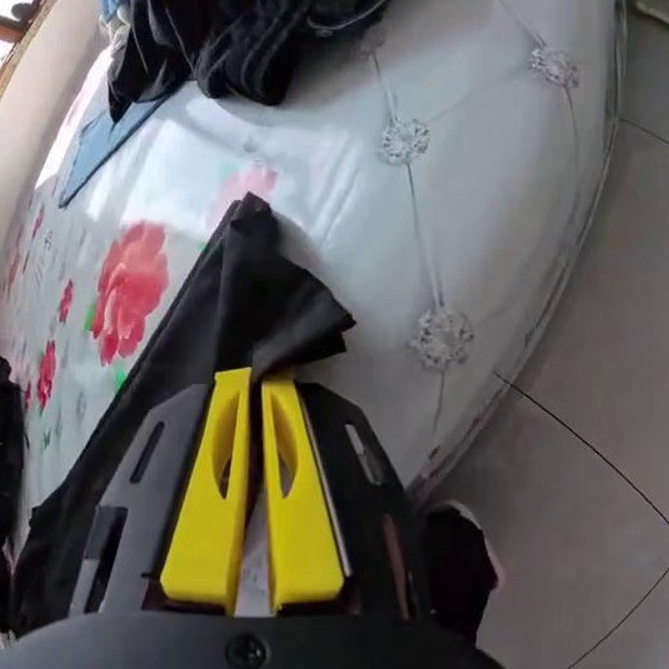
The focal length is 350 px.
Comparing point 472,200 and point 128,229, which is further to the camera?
point 128,229

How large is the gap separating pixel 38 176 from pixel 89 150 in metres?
1.047

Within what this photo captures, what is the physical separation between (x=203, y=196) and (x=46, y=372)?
1.829ft

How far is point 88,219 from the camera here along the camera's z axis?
0.566m

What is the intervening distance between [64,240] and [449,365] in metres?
0.864

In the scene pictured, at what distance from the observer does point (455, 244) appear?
0.196 m

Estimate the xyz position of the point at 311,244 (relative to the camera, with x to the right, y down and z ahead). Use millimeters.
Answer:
(-14, -64, 247)

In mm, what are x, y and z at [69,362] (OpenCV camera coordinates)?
(-447, 37, 479)

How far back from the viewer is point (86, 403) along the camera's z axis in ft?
1.343

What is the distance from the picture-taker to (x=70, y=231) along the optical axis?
0.627 meters

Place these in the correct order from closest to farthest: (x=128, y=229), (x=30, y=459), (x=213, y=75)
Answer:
(x=213, y=75)
(x=128, y=229)
(x=30, y=459)

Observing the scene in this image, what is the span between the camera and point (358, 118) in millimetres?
249

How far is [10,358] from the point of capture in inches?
33.93

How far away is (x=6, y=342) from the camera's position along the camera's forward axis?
0.964m

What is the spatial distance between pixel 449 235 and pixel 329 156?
0.117 meters

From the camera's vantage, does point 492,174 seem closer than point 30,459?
Yes

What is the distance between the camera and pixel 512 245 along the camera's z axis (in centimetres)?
18.0

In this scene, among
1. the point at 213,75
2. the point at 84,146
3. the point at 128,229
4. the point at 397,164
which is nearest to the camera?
the point at 397,164

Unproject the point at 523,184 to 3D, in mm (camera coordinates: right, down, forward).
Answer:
(109, -84, 181)

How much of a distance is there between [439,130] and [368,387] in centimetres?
17.0

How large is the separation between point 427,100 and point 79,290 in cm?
60.0

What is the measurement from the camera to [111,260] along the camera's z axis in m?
0.440

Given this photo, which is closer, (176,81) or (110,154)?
(176,81)
